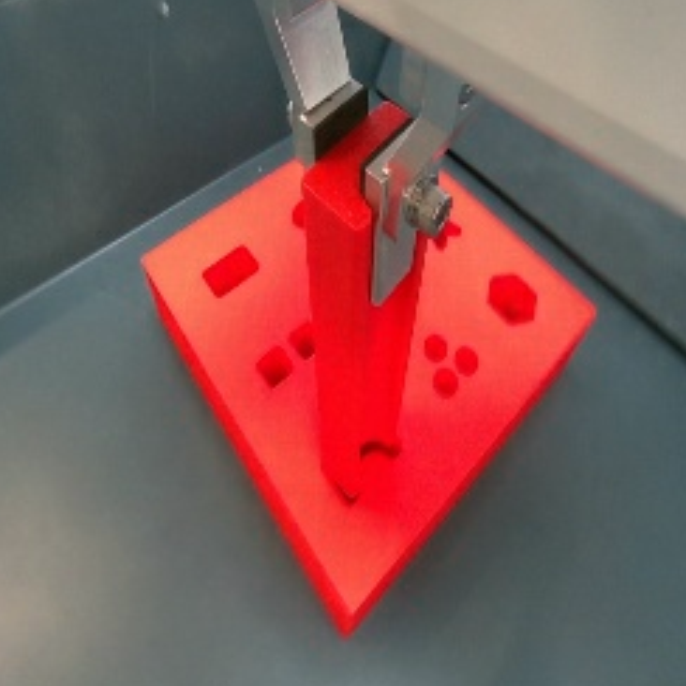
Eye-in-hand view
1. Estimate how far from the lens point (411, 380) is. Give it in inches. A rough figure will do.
11 inches.
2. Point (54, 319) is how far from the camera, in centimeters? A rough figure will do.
34 centimeters.
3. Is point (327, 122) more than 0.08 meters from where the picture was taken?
Yep.
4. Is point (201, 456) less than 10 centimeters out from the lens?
Nope.
